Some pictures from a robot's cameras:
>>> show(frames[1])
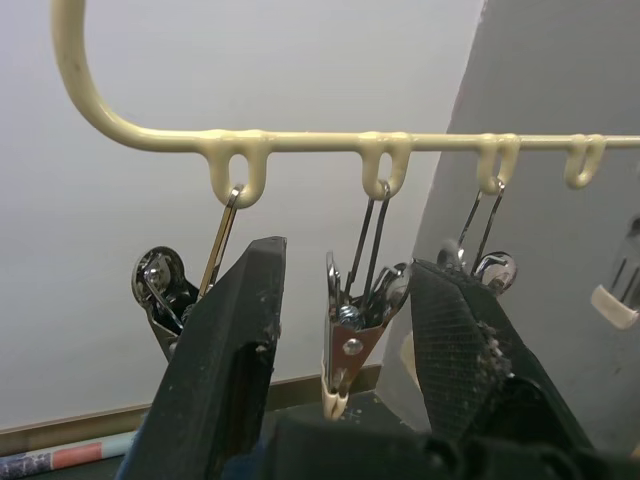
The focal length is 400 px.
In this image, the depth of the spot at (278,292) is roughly 8 cm.
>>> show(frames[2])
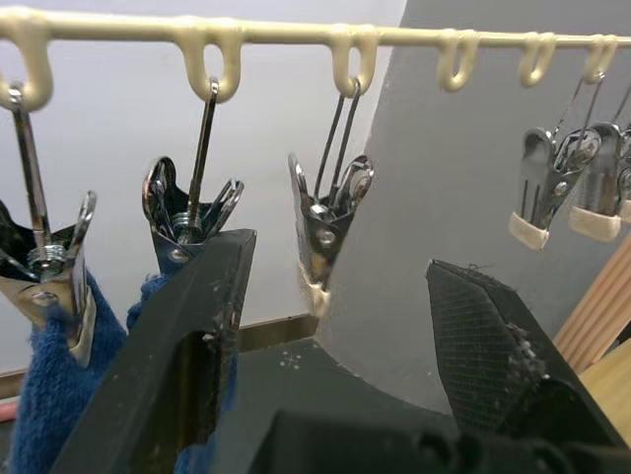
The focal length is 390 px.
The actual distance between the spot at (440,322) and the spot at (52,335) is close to 13 cm.
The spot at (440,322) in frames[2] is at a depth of 10 cm.
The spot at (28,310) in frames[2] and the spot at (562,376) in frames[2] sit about 16 cm from each other.
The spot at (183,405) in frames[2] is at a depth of 7 cm.
